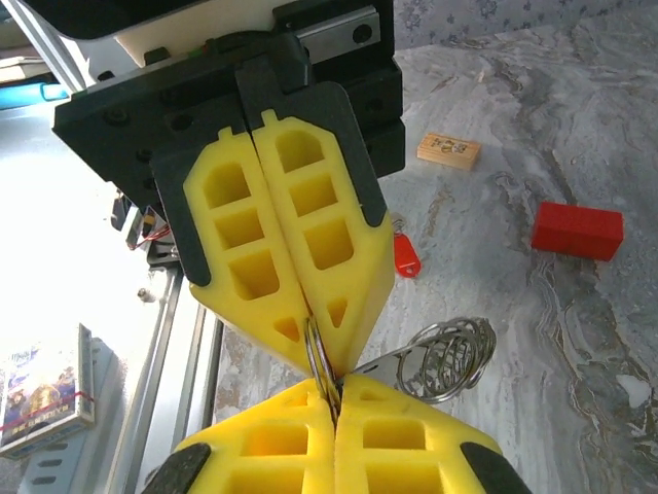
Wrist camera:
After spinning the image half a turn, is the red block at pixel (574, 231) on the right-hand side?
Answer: no
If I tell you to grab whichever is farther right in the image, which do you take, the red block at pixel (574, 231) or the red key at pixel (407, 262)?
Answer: the red block
